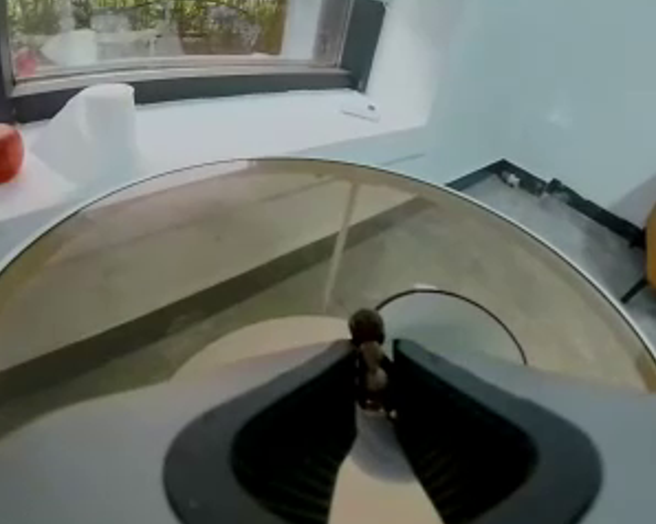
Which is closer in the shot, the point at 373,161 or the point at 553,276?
the point at 553,276

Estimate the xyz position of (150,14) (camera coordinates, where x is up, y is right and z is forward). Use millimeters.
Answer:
(579, -467, 643)

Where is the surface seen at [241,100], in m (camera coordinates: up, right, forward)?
(0.359, -0.208, 0.695)

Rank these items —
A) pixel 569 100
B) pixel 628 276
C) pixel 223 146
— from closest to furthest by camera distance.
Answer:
pixel 223 146 → pixel 628 276 → pixel 569 100

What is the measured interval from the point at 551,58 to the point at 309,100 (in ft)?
4.17

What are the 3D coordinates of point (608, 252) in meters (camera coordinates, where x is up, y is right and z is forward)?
(-0.017, 1.225, 1.178)

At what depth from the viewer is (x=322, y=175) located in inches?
16.95

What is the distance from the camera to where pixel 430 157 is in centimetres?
94.0

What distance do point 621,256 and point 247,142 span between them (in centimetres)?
158.1

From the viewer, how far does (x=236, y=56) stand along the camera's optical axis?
31.51 inches

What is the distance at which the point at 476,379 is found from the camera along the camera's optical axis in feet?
0.26

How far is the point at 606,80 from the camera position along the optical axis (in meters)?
1.02

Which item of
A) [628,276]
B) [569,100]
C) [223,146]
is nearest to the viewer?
[223,146]

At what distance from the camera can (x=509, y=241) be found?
0.38m

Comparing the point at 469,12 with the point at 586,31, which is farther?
the point at 586,31

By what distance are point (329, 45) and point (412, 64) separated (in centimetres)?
31.8

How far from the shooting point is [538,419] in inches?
2.40

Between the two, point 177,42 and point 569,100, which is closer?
point 177,42

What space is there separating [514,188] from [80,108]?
168.6 cm

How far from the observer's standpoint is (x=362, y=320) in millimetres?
117

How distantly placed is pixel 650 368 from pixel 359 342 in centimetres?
33.6

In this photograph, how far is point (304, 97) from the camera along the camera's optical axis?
0.78 m

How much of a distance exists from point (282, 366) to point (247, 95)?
77.0 cm
